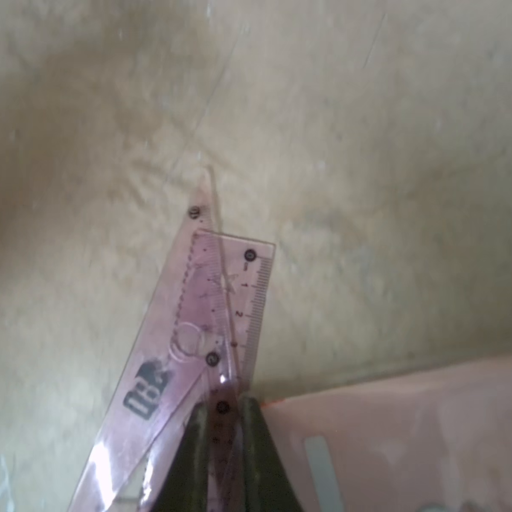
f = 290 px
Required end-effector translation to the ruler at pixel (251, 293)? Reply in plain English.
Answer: The fingertips will meet the ruler at pixel (251, 293) after a gripper-frame move of 0.9 cm right, 3.3 cm up and 2.1 cm forward.
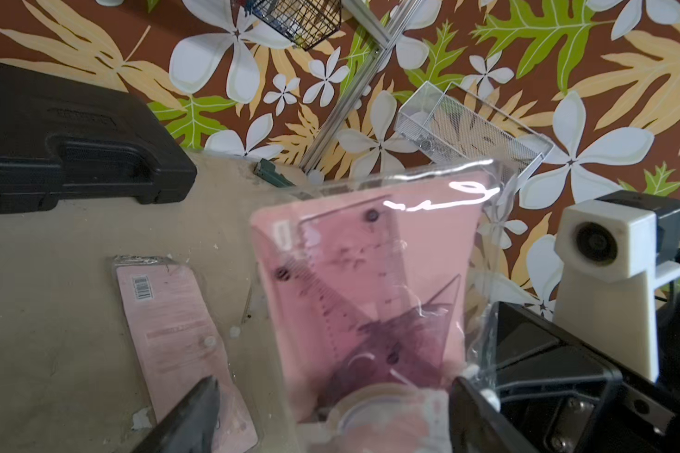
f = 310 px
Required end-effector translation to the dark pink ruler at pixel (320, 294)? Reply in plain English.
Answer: The fingertips will meet the dark pink ruler at pixel (320, 294) after a gripper-frame move of 0.5 cm left, 2.4 cm up and 1.5 cm forward.
